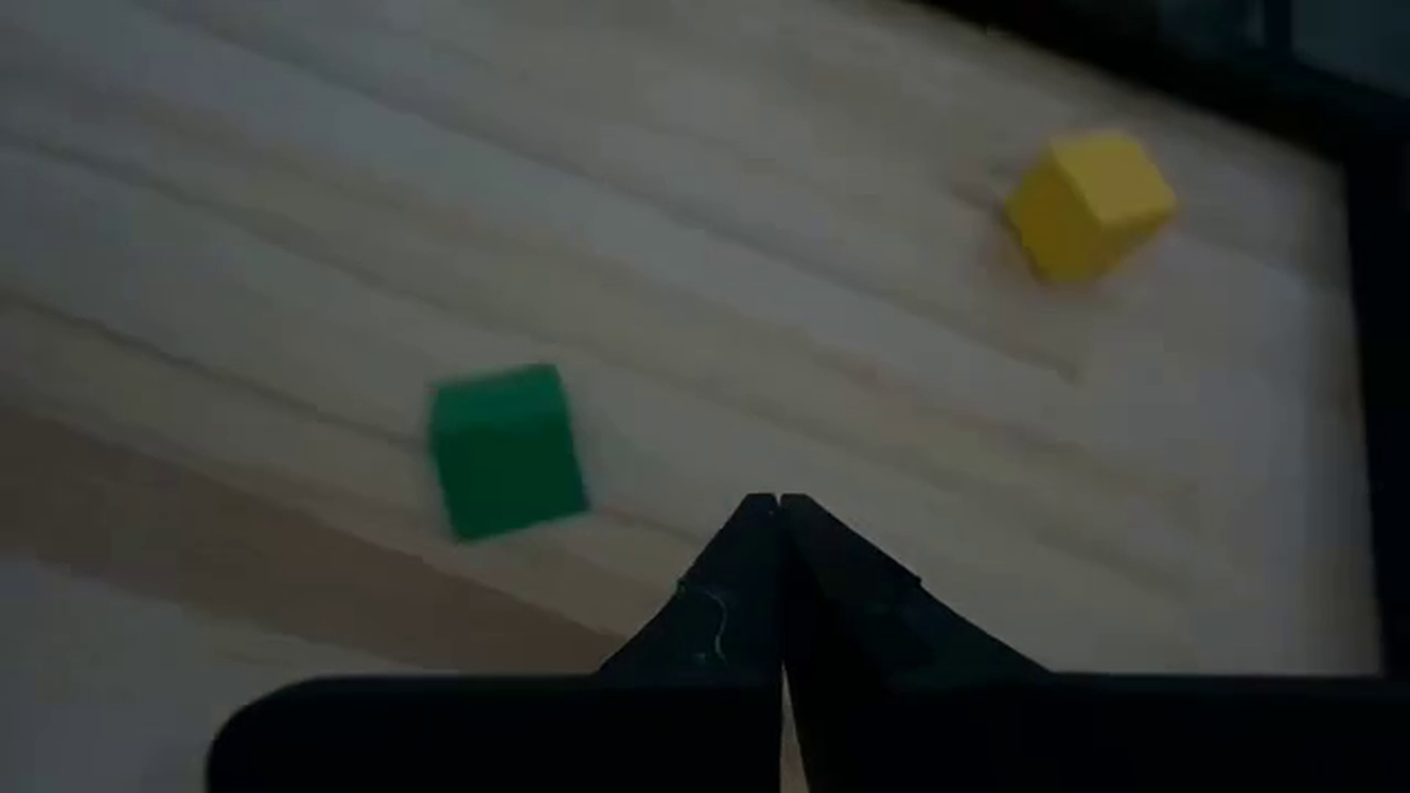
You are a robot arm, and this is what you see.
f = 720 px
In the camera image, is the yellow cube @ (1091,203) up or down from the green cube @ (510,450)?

up

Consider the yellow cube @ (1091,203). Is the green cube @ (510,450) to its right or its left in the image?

left

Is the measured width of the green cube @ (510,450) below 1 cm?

no

